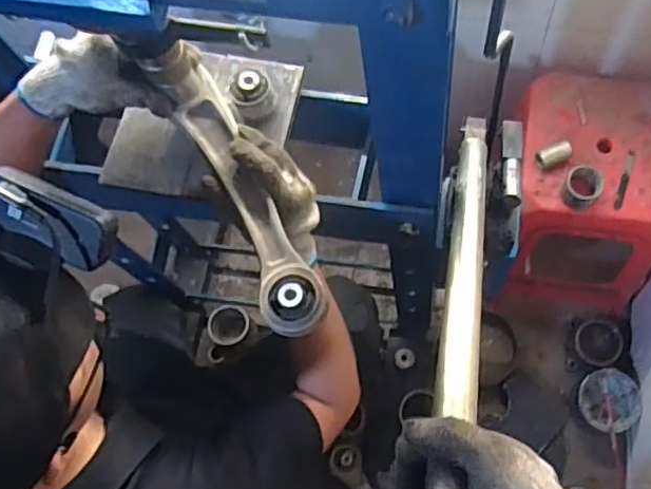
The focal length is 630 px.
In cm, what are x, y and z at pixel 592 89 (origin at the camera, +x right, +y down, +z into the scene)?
(45.4, -26.4, 101.0)

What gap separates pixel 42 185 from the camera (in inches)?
20.47

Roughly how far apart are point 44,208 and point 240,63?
373 mm

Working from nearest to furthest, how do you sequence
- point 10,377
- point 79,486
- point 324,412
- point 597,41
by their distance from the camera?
point 10,377
point 79,486
point 324,412
point 597,41

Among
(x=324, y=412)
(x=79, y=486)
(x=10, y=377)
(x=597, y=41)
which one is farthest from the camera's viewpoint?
(x=597, y=41)

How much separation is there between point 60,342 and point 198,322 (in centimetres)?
85.3

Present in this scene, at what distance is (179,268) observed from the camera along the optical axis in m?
1.39

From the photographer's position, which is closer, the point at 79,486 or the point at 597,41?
the point at 79,486

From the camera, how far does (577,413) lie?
119.9cm

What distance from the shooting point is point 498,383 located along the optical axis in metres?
1.22

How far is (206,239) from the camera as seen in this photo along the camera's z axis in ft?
4.59

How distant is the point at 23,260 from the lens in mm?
524

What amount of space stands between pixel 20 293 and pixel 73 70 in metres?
0.28

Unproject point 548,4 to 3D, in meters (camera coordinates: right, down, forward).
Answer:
(0.357, -0.382, 0.964)

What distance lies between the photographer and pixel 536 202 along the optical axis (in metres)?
0.95

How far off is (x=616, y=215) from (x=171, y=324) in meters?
0.82

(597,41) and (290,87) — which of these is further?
(597,41)

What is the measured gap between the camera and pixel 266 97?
0.74m

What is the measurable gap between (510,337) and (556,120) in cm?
46.3

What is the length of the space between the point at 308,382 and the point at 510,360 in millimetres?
610

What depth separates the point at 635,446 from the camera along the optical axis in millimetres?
1100

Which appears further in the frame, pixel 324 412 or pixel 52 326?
pixel 324 412

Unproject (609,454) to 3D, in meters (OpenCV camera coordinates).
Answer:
(0.553, 0.410, 1.132)
